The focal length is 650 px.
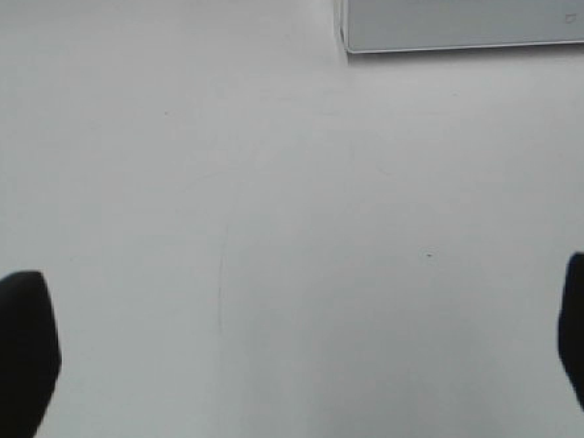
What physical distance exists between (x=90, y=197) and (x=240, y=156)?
109 millimetres

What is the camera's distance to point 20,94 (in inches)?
20.79

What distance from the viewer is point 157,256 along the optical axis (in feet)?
1.411

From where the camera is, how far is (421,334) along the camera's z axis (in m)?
0.389

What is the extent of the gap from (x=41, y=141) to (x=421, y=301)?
0.996ft

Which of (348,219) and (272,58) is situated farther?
(272,58)

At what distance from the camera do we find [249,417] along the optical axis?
36.6cm

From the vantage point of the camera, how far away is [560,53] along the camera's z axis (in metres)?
0.527

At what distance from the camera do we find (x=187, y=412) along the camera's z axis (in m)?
0.370

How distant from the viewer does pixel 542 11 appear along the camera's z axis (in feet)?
1.590

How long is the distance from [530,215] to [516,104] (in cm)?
10.6

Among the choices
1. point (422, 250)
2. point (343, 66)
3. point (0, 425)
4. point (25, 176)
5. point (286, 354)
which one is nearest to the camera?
point (0, 425)

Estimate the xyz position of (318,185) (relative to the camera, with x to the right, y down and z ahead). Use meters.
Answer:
(0.019, -0.024, 0.458)

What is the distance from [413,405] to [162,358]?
14.5 centimetres

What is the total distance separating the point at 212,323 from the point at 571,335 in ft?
0.984

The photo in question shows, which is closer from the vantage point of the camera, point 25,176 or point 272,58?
point 25,176

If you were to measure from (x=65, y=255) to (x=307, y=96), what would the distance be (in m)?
0.215

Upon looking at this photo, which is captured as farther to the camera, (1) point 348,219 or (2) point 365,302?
(1) point 348,219

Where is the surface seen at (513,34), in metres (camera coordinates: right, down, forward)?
(0.175, -0.145, 0.503)

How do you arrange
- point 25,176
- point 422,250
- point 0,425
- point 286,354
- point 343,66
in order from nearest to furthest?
point 0,425
point 286,354
point 422,250
point 25,176
point 343,66

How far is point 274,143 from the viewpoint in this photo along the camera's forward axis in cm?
48.4

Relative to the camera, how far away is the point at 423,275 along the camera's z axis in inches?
16.22

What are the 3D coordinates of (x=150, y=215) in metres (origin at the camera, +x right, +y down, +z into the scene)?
(-0.096, -0.003, 0.449)
